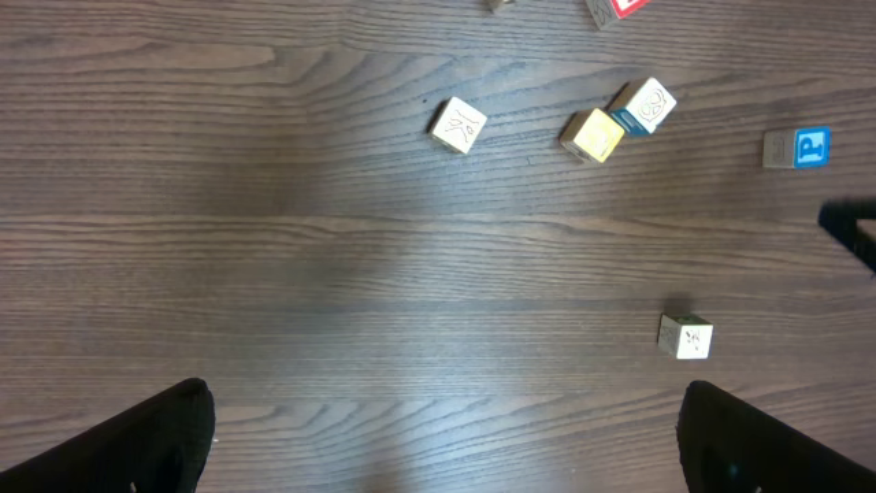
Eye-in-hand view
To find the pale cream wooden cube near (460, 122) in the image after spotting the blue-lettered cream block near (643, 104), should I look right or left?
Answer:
left
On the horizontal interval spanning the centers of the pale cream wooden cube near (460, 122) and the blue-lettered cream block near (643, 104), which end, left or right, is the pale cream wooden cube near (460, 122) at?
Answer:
left
